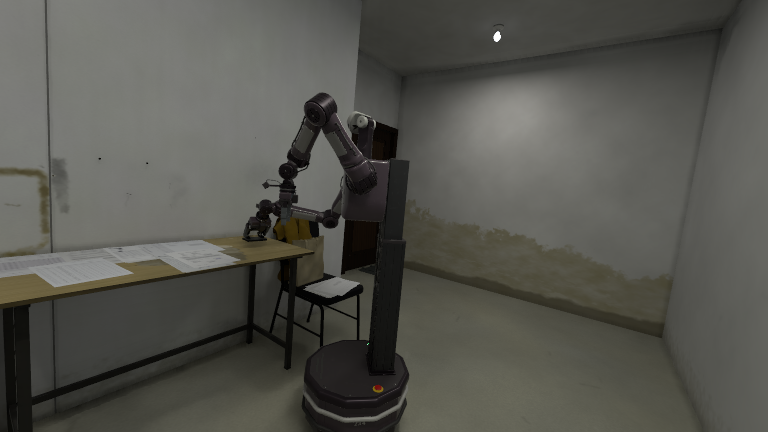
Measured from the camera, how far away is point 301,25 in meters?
2.15

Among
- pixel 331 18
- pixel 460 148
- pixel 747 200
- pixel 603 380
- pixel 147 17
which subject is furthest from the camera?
pixel 460 148

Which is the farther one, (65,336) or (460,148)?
(460,148)

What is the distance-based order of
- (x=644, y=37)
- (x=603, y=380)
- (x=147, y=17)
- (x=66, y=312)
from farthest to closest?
(x=644, y=37)
(x=603, y=380)
(x=147, y=17)
(x=66, y=312)

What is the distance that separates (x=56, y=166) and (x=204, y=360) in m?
1.27

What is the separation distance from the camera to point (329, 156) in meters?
2.54

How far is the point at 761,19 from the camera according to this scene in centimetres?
178.8

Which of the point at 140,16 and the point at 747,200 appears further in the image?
the point at 747,200

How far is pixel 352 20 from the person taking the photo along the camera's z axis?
2540mm

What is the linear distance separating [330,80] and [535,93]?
7.491 ft

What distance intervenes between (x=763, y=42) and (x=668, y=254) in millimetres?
1737

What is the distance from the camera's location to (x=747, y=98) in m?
1.80

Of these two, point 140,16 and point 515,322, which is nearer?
point 140,16

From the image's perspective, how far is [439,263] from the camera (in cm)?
406.5

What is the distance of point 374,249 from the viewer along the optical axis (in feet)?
14.44

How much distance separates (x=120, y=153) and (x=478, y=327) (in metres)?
2.73

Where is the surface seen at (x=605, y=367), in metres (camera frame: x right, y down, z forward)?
(1.606, 1.099, 2.209)

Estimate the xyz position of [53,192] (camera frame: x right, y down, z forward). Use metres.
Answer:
(-1.400, -0.100, 1.290)

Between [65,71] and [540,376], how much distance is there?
9.824 ft

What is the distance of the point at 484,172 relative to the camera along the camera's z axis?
368.0cm

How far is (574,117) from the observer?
3130 mm

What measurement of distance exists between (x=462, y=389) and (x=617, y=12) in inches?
120.90

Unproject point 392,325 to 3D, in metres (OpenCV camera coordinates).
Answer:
(0.041, 0.523, 1.454)
